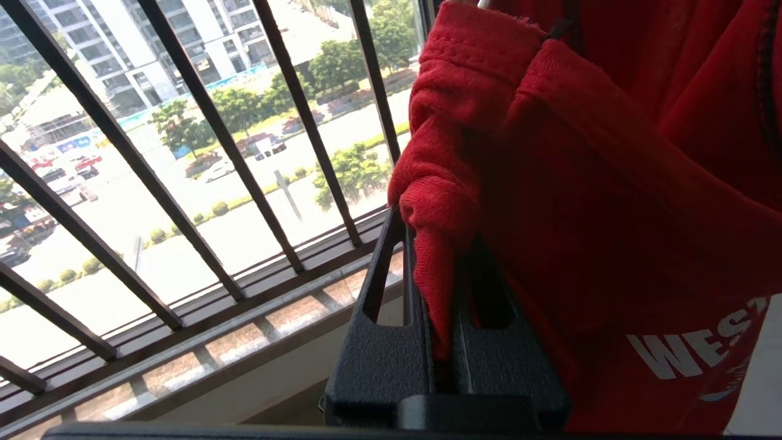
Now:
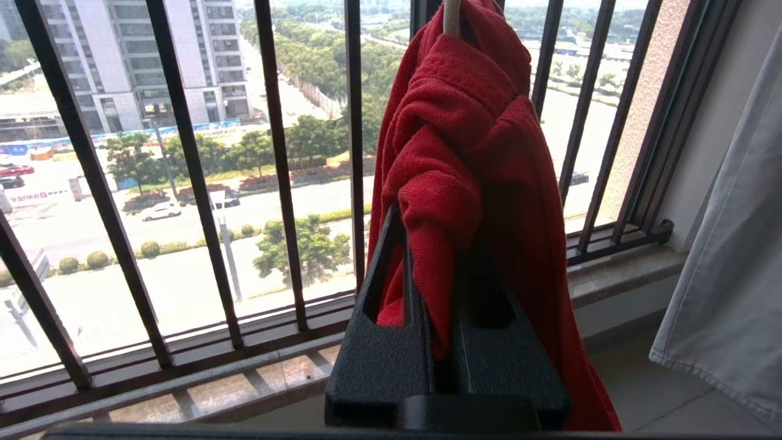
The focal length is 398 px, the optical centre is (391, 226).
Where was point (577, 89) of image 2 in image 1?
out of view
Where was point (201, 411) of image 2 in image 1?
[282, 333]
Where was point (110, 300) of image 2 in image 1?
[183, 252]
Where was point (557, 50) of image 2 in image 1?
out of view
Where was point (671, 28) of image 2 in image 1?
out of view
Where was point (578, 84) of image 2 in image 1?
out of view
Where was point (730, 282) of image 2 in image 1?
out of view
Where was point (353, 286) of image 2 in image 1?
hidden
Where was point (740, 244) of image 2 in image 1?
out of view
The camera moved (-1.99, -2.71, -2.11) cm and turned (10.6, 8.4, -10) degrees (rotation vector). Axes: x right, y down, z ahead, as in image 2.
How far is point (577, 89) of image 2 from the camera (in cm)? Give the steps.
Match in image 1: out of view, so can't triangulate
Depth by eye: about 86.0 cm
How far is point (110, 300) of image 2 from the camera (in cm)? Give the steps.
Match in image 1: (183, 252)
Lens distortion: small
Without the rotation = (183, 252) rotated by (-10.6, -8.4, 10) degrees = (88, 287)
Shift in x = 88 - 110 = -22 px
Pixels from centre = 88 - 391 = -303 px
Depth = (focal length * move right - pixels from centre * move ahead) / shift = (398 * (-1.99) - (-303) * (-2.11)) / (-22) = (-792.02 - 639.33) / (-22) = -1431.35 / (-22) = 65.1 cm
